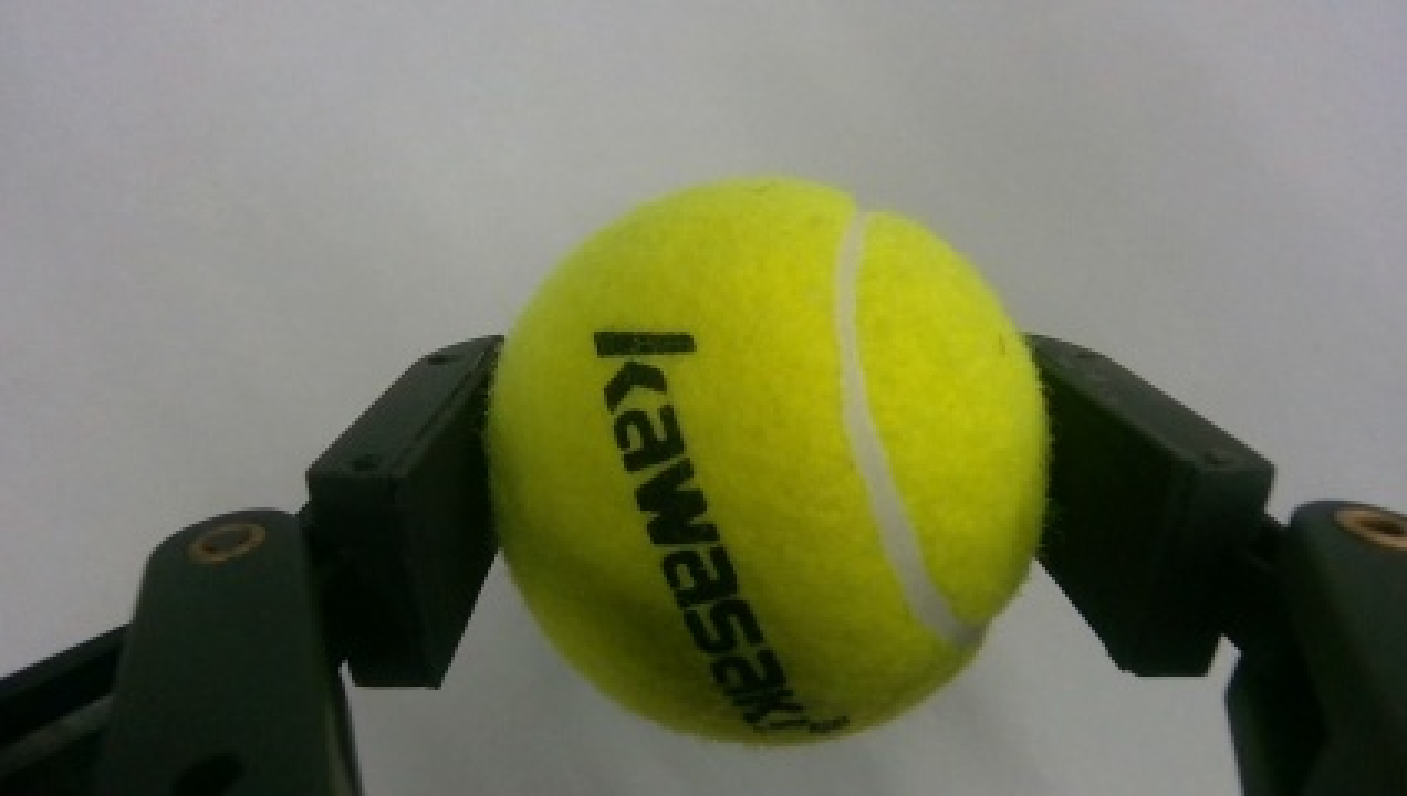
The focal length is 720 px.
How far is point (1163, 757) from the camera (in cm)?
15.1
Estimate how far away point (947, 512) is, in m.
0.07
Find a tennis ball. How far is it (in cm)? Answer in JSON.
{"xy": [768, 412], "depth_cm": 6.7}
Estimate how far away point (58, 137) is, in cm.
15.3
